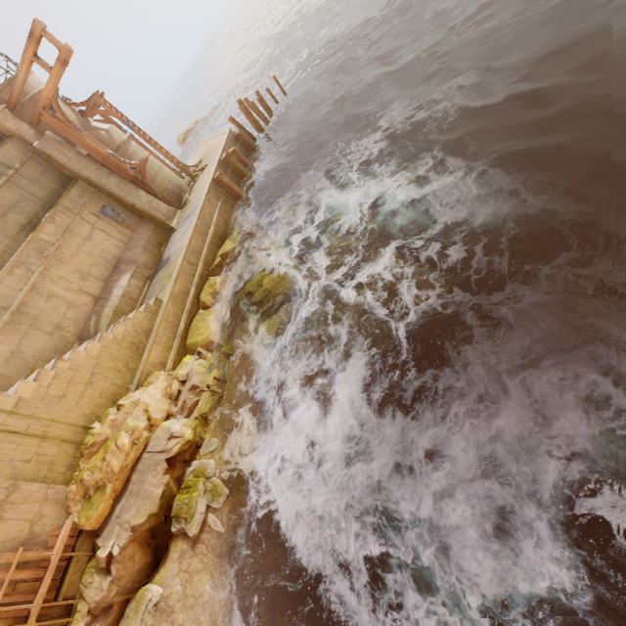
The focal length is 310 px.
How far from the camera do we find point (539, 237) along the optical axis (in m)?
5.52

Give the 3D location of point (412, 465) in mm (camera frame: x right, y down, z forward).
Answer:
(1577, 2416, 4973)

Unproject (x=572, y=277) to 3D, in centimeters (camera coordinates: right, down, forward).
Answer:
(408, -56, 492)

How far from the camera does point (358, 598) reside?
15.1 ft

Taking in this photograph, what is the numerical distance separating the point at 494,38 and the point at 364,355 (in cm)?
1038

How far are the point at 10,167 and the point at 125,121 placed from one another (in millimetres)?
5299

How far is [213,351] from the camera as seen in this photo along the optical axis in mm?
9633

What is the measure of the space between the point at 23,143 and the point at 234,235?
793 centimetres

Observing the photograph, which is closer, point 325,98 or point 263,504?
point 263,504

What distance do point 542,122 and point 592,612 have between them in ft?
27.2

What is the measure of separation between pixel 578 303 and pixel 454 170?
4.28 m

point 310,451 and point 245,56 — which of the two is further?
point 245,56

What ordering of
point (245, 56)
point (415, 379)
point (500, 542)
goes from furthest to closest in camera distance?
point (245, 56) → point (415, 379) → point (500, 542)

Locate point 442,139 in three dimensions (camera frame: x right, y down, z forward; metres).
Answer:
(3.52, -4.72, 8.51)

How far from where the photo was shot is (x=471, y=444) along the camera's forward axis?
4.60 m

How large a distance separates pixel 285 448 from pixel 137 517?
3.46m

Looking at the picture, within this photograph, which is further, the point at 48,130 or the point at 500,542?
the point at 48,130

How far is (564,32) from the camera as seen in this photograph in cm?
754

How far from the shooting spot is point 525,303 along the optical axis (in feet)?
17.0

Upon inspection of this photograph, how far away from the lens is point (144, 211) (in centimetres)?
1350

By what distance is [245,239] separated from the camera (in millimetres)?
13273

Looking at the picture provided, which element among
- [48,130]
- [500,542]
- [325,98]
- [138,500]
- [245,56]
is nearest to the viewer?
[500,542]

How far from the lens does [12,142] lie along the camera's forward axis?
11078mm
